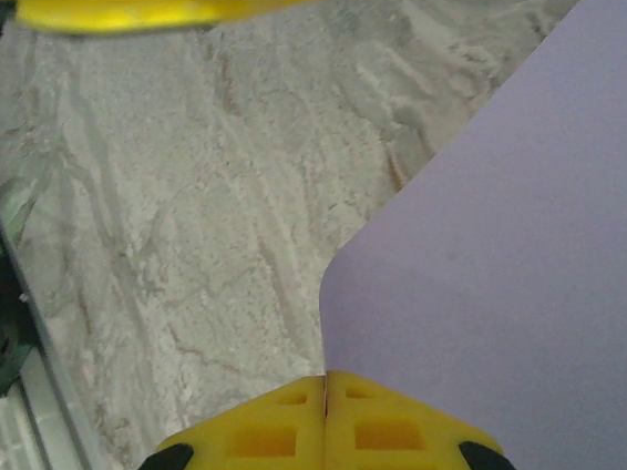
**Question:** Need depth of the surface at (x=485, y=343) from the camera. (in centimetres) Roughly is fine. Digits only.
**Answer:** 11

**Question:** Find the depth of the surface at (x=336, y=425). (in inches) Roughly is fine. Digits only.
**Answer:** 3

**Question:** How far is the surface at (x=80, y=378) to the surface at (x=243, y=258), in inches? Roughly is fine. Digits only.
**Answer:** 5

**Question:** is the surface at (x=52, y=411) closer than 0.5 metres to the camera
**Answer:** Yes.

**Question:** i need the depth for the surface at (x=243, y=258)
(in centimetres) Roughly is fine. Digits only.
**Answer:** 17

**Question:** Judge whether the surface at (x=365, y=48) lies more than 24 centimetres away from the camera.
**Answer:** No.

